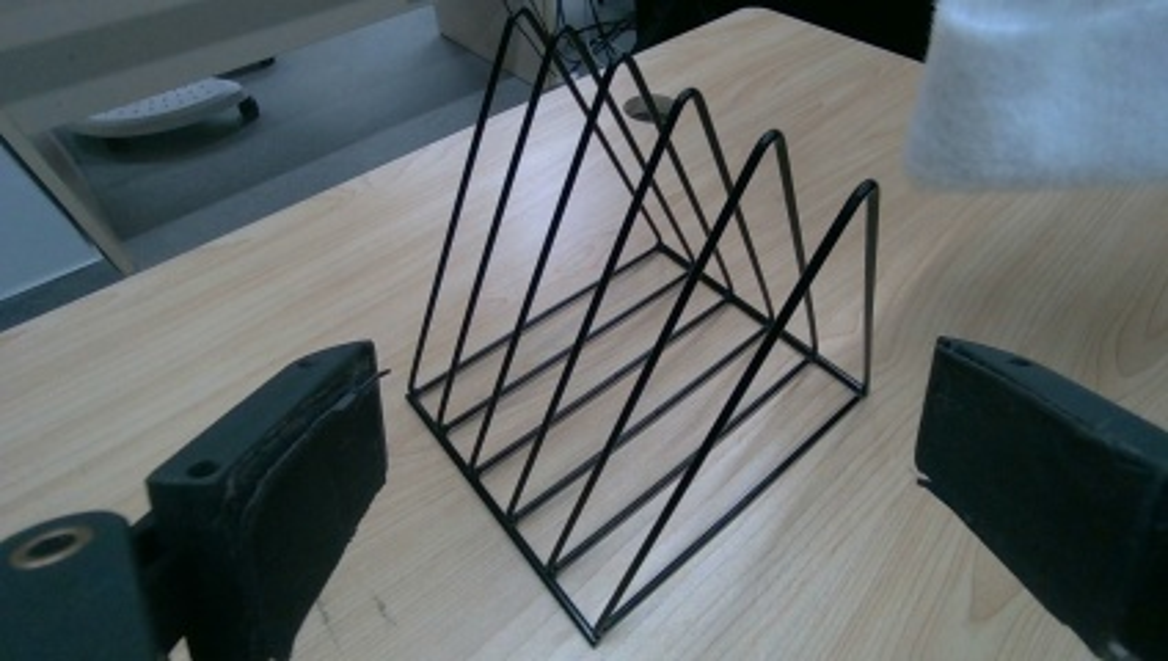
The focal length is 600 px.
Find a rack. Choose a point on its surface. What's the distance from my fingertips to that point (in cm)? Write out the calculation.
Where the fingertips would meet: at (635, 370), depth: about 11.4 cm
Rack: at (607, 453), depth: about 22.3 cm
Forward = object depth - fingertip depth = 22.3 - 11.4 = 10.9 cm
Right of the fingertips: about -0.1 cm
Down from the fingertips: about 3.8 cm
Straight-line distance = sqrt(forward^2 + right^2 + down^2) = sqrt(10.9^2 + (-0.1)^2 + 3.8^2) = 11.5 cm
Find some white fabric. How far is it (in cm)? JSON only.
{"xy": [1045, 86], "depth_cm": 22.6}
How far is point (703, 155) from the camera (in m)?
0.473
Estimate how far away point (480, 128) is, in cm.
25.3
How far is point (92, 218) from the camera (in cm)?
116.0
